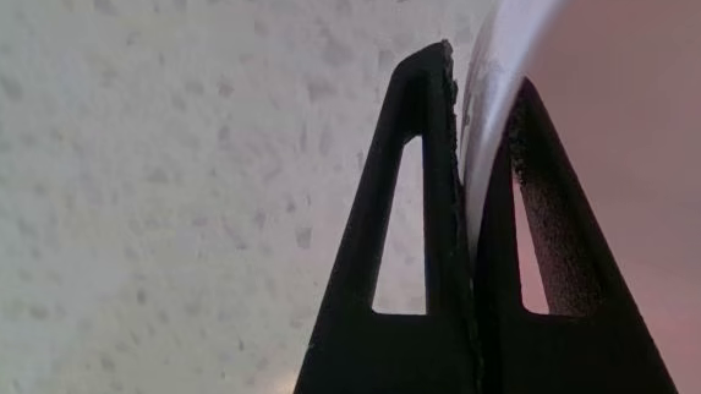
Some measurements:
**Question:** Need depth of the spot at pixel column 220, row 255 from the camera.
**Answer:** 160 mm

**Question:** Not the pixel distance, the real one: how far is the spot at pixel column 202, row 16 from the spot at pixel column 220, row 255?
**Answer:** 50 mm

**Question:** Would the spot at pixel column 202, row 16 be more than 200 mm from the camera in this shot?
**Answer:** no

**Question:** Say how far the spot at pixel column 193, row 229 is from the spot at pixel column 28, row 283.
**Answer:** 36 mm

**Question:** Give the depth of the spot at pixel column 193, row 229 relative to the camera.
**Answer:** 157 mm

